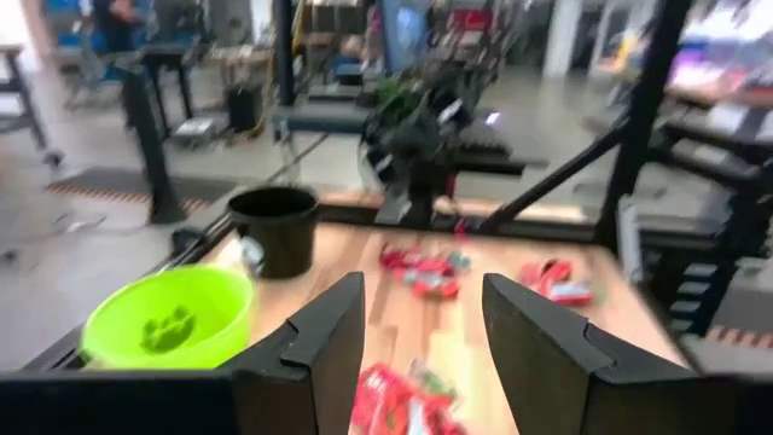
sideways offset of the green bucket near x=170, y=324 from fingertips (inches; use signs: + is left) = 10.5
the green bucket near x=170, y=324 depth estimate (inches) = 17.8
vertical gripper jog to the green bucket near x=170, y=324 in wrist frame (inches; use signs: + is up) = -8.3
